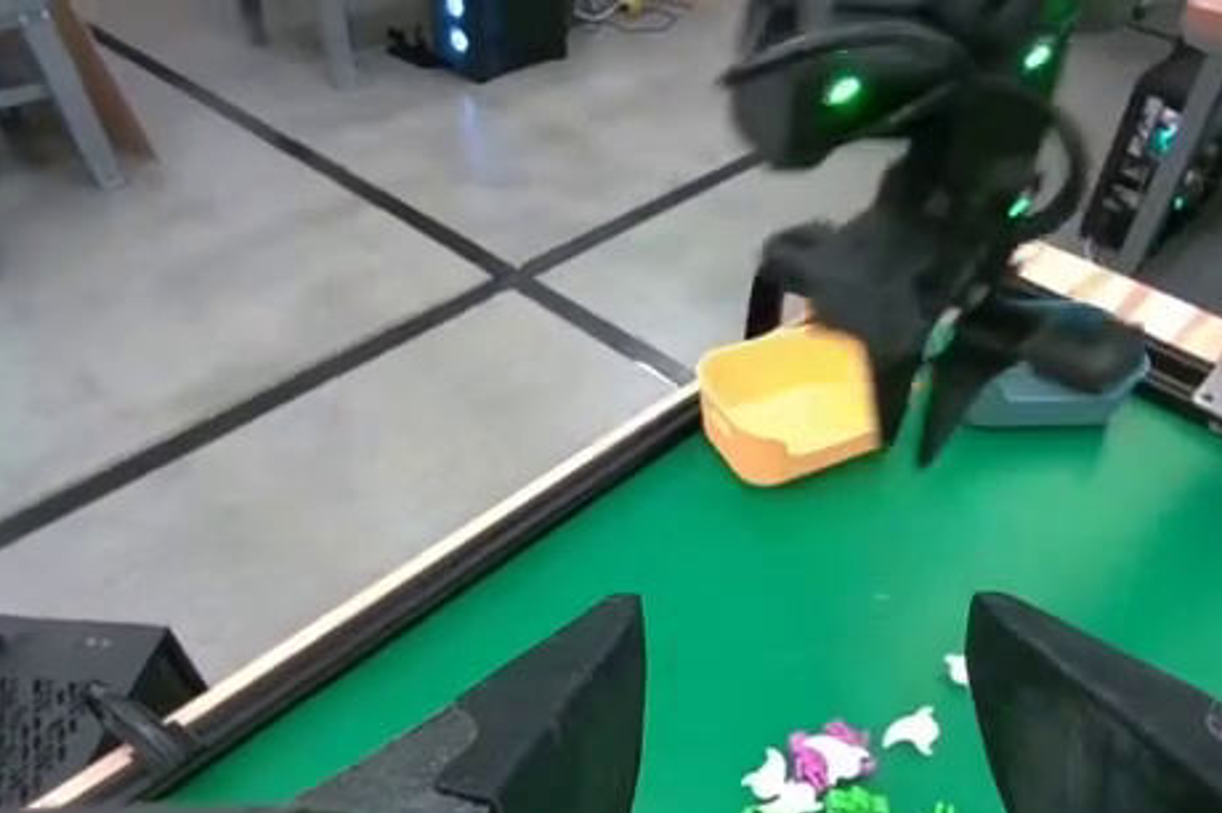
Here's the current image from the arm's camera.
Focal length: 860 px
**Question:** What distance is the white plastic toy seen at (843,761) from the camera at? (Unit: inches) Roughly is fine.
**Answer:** approx. 19 in

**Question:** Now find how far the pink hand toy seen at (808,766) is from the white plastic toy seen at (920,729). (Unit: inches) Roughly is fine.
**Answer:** approx. 3 in

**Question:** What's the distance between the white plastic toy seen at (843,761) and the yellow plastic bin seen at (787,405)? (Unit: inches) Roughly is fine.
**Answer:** approx. 12 in

